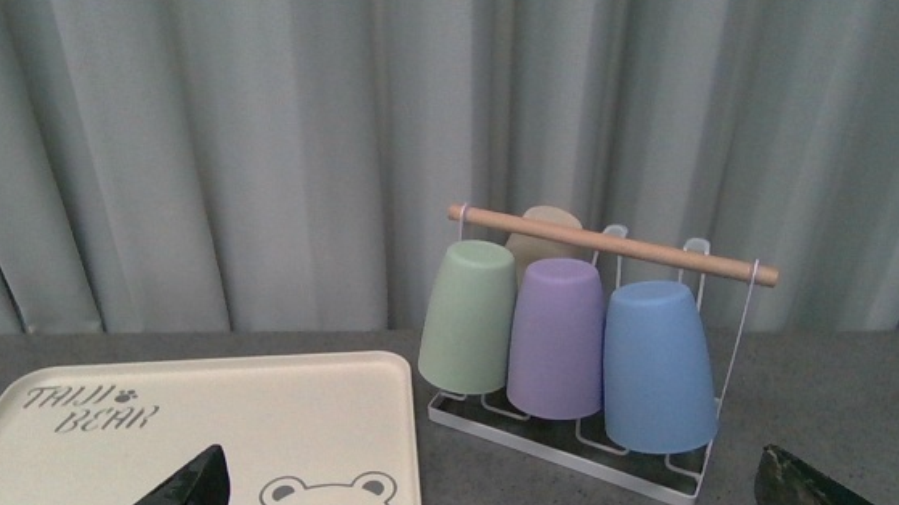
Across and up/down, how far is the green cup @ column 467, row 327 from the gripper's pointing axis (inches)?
You'd move 0.8 in right and 7.0 in down.

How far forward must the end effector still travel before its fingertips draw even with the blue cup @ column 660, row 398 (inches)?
About 10.4 in along the axis.

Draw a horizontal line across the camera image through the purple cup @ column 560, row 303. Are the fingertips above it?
No.

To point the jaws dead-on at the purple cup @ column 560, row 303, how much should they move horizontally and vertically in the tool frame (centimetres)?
Move 8.3 cm right and 14.4 cm down.

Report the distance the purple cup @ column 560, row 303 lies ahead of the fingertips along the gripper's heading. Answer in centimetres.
Around 31.5 cm forward.

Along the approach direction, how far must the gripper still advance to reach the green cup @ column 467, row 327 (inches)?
13.3 in.

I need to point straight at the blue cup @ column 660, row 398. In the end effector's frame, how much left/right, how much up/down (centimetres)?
Shift 14.6 cm right and 18.8 cm down.

